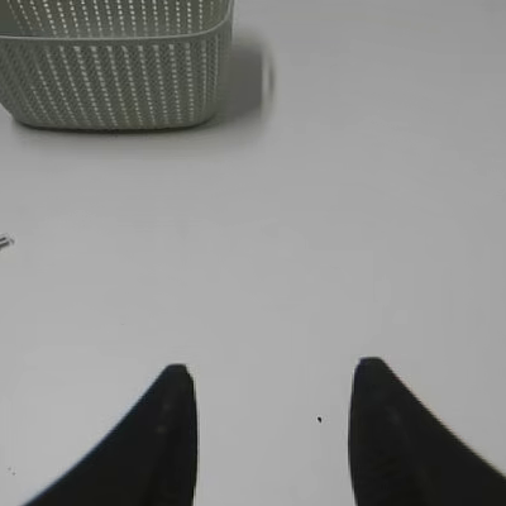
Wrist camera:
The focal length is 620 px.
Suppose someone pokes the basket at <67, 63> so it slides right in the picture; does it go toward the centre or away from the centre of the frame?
Toward the centre
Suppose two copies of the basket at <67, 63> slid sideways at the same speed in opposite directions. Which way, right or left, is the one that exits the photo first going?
Left
